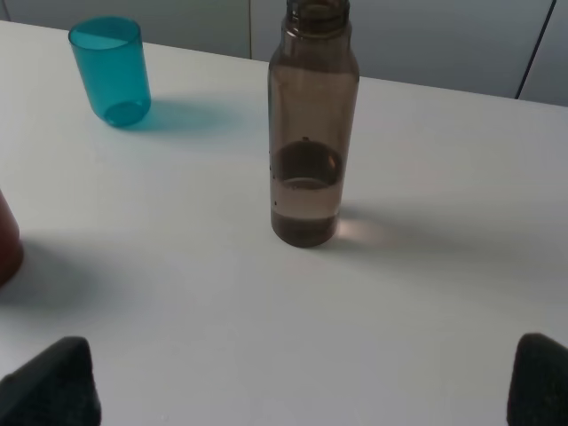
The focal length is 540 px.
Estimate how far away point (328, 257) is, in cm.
46.8
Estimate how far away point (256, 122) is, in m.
0.60
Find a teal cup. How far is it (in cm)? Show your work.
Position in the image: (110, 72)
Edge pixels: (82, 81), (144, 61)
Span in the image = sqrt((144 - 82)^2 + (81 - 61)^2) = 65 px
Real span: about 6.4 cm
Distance from the camera = focal length * real span / span in the image = 540 * 6.4 / 65 = 53.2 cm
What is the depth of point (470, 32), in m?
0.75
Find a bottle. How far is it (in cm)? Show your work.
Position in the image: (311, 125)
Edge pixels: (269, 123), (351, 123)
Span in the image = 351 - 269 = 82 px
Real span: about 5.9 cm
Distance from the camera = focal length * real span / span in the image = 540 * 5.9 / 82 = 38.9 cm
